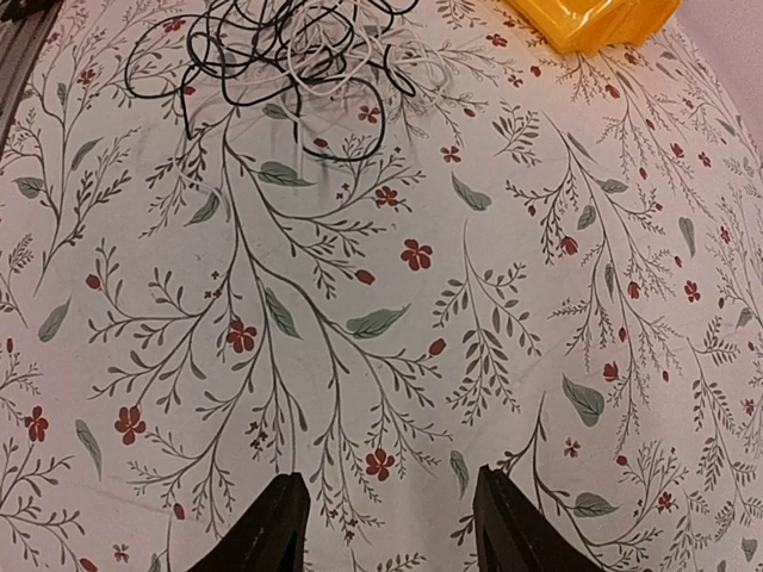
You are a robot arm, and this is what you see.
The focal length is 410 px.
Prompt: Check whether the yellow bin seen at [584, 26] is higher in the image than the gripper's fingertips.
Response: yes

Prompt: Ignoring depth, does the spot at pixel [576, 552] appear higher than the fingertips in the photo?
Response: no

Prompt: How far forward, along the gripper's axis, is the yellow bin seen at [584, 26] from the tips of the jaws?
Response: 22.2 centimeters

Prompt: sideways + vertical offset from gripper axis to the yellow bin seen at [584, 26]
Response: 14.5 centimeters to the right / 15.7 centimeters up

